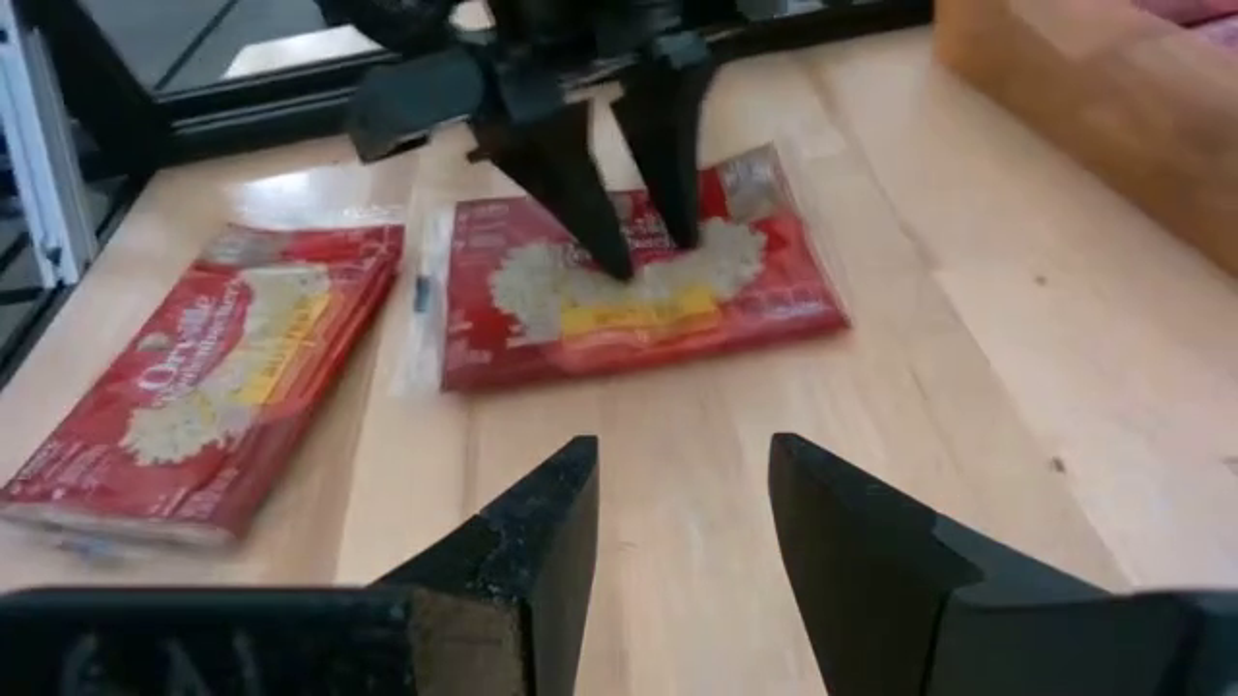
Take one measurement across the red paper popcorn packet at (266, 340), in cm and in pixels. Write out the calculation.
True span ≈ 16.0 cm
Edge pixels: (104, 532), (363, 227)
Span in pixels = sqrt((363 - 104)^2 + (532 - 227)^2) = 400 px
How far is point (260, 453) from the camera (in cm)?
22.3
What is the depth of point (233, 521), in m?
0.208
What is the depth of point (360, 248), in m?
0.292
